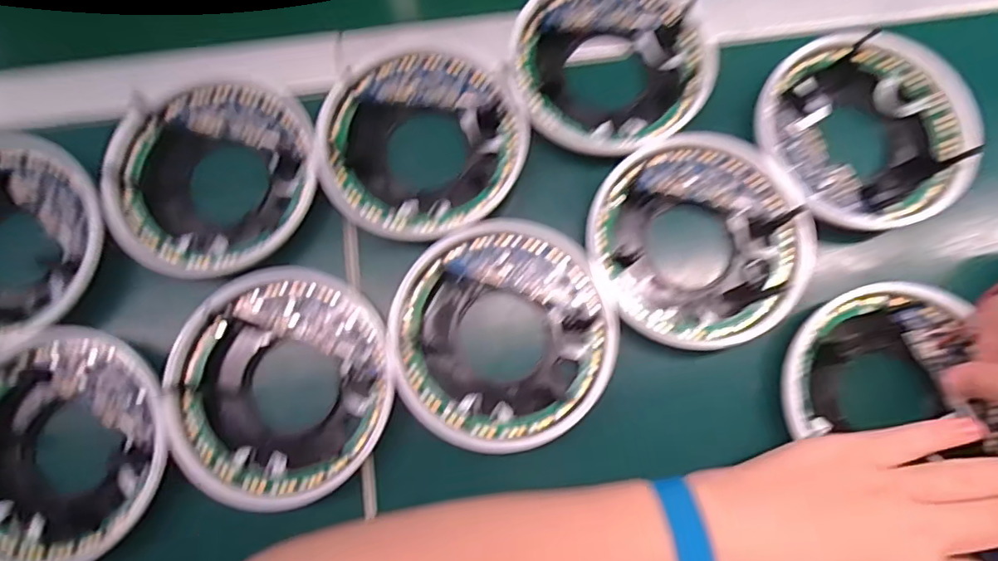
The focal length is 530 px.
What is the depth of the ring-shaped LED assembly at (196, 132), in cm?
33.7
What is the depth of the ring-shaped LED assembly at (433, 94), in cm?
34.3
